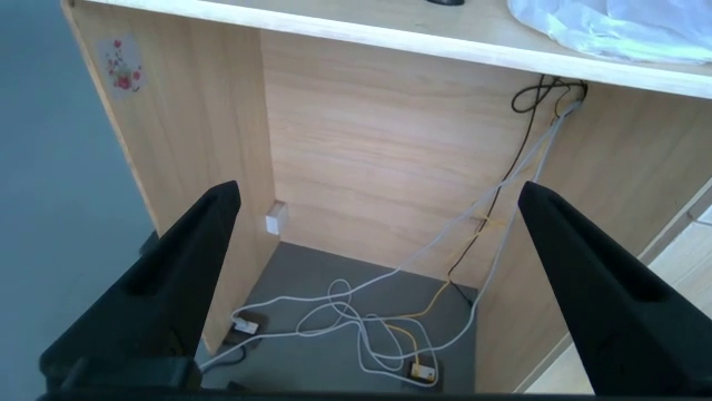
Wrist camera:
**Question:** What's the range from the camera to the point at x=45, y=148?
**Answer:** Depth: 1821 millimetres.

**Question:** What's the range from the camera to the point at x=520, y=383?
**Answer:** Depth: 814 millimetres.

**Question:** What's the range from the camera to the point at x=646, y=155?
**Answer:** Depth: 551 millimetres.

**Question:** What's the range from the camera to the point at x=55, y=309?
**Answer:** Depth: 1273 millimetres.

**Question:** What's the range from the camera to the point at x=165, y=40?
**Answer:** Depth: 626 millimetres.

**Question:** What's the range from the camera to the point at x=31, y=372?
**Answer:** Depth: 1121 millimetres.

